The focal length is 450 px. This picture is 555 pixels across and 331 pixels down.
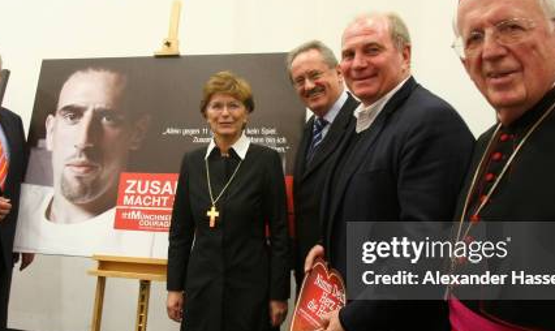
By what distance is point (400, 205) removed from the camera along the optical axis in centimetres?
117

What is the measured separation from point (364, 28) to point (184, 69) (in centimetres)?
124

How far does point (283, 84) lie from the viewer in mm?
2200

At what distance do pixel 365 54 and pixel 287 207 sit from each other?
0.77 metres

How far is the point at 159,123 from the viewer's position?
2.30 metres

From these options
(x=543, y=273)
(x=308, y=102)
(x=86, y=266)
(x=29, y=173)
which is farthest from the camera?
(x=86, y=266)

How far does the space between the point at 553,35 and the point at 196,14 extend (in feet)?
8.88

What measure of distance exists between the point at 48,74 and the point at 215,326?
1.73 metres

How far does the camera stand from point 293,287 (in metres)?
2.76

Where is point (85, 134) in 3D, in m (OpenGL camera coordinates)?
(-1.02, 0.16, -2.38)

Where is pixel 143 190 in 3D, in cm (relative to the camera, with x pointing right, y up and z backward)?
(-66, -13, -223)

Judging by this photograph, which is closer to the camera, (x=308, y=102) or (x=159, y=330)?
(x=308, y=102)

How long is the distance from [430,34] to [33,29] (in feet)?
9.94

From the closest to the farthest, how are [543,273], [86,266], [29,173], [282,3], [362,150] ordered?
[543,273]
[362,150]
[29,173]
[282,3]
[86,266]

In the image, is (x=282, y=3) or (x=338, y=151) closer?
(x=338, y=151)

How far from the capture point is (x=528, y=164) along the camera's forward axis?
84cm

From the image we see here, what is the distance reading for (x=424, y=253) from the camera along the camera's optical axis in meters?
1.09

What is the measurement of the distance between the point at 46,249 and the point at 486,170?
2.14 meters

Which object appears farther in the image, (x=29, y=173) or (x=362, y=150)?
(x=29, y=173)

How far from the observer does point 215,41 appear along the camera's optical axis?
314 centimetres

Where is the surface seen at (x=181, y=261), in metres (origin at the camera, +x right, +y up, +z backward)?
(-0.42, -0.42, -1.93)

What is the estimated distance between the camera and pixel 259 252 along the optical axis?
72.1 inches

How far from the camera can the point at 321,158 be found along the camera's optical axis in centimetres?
167
